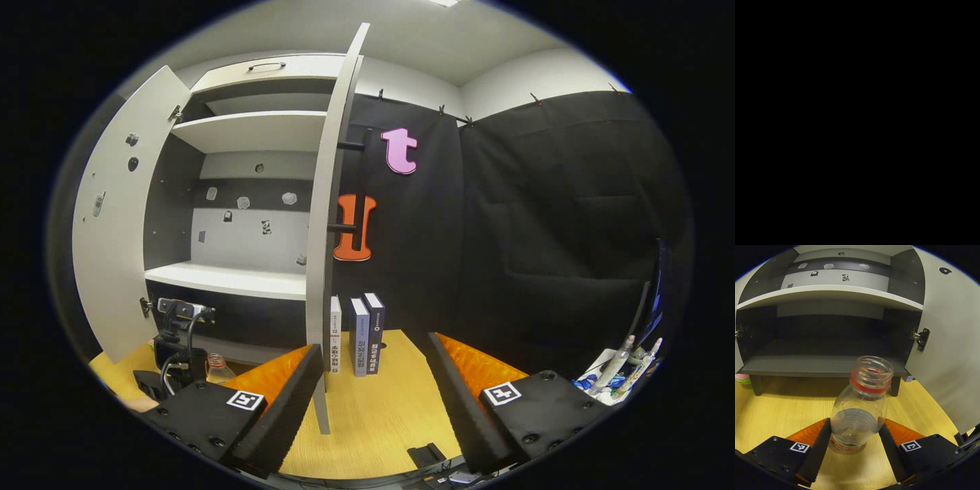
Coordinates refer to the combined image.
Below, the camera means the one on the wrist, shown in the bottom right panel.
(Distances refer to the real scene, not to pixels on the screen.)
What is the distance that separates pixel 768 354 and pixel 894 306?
40.8 cm

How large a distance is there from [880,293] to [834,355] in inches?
8.38

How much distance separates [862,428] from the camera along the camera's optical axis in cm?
9.6

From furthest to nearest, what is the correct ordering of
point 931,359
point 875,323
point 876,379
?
point 875,323 → point 931,359 → point 876,379

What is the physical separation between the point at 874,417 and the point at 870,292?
222mm

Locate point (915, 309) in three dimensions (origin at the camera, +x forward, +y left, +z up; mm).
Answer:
(205, -146, 165)

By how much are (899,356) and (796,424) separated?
1.184 feet

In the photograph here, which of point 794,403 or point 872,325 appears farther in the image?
point 872,325

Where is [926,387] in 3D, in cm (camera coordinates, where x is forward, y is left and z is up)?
(20.7, -15.5, -5.0)

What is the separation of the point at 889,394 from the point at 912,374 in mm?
137

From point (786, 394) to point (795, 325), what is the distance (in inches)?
12.14

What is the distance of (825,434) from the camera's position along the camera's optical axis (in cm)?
10.0

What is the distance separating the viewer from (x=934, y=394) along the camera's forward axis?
18.0 centimetres

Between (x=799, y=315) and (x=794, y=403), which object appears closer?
(x=794, y=403)

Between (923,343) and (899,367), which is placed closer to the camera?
(923,343)

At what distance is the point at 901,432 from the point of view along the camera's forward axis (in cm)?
9.5

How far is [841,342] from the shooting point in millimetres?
391

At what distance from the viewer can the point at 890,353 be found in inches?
13.90

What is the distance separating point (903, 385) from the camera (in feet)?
1.328

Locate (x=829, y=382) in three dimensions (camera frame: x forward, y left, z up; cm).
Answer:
(35.5, 9.6, -5.5)

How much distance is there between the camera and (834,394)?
31.4cm

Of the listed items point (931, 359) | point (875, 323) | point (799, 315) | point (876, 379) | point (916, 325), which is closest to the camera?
point (876, 379)

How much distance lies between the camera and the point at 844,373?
0.238 metres
